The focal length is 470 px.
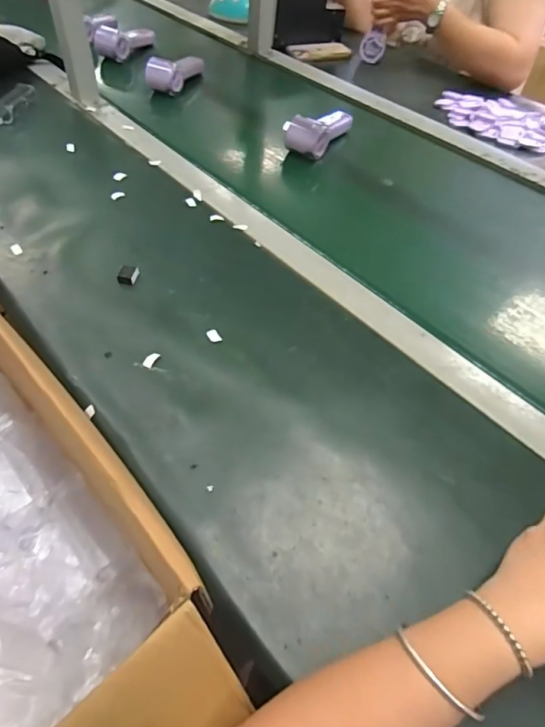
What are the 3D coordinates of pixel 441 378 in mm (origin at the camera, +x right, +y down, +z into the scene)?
(183, 16, 517)

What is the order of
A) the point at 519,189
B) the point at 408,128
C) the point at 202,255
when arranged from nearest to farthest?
the point at 202,255, the point at 519,189, the point at 408,128

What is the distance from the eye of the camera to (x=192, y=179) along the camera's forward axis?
0.713 metres

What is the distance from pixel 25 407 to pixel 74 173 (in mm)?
390

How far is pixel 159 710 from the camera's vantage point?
0.921 feet

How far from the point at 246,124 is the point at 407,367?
763mm

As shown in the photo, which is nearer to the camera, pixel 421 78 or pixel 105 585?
pixel 105 585

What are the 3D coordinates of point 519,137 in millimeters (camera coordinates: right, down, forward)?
(449, -411, 858)

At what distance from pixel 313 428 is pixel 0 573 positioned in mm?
295

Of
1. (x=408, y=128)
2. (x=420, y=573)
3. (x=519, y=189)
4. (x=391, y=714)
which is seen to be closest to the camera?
(x=391, y=714)

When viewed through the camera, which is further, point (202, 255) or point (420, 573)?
point (202, 255)

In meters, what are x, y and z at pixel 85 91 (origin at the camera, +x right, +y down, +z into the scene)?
(-0.351, -0.508, 0.840)

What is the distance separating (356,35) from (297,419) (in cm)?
111.8

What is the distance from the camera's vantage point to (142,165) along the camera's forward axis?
0.730m

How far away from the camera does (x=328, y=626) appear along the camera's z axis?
1.208ft

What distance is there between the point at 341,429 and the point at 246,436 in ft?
0.312

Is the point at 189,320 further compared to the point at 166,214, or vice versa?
the point at 166,214

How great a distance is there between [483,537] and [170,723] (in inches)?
10.51

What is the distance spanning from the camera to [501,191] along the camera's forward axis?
765 mm

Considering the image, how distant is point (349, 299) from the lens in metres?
0.571

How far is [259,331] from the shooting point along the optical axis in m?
0.533

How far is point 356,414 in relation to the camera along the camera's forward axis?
48.3 cm

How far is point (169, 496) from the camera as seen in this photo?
420mm
